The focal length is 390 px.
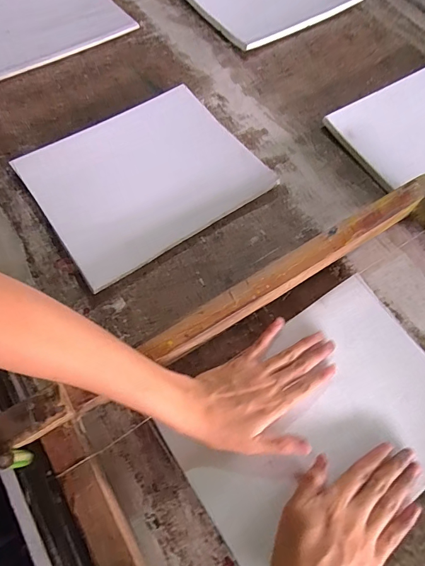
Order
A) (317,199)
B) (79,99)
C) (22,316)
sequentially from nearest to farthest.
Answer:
(22,316) < (317,199) < (79,99)

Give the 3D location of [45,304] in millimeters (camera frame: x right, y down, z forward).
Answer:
(-119, 15, 278)

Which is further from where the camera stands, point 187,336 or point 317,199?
point 317,199

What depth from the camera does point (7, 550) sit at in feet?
1.212

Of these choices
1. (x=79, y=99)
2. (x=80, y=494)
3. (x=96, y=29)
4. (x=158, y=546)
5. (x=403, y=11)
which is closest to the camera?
(x=80, y=494)

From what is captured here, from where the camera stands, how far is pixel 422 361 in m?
0.408

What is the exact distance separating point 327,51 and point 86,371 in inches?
25.49

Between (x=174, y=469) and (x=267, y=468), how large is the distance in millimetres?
88

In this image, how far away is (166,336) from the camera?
0.376 metres

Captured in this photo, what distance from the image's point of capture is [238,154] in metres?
0.527

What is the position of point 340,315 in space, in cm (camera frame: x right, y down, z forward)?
(13.9, 3.4, 42.0)

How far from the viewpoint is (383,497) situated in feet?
1.131

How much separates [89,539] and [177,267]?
0.271m

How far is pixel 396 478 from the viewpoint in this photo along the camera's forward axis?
355 mm

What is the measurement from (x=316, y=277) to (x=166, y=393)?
0.753 feet

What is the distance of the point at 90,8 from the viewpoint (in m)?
0.646

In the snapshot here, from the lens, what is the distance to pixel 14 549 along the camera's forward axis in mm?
375

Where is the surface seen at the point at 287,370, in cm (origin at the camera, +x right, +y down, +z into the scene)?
(7.4, 8.7, 38.8)

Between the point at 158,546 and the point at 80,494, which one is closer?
the point at 80,494

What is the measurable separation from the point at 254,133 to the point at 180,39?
24.0 centimetres

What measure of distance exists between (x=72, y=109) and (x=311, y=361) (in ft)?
1.580

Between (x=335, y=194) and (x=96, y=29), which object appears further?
(x=96, y=29)

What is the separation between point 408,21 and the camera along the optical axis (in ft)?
2.306
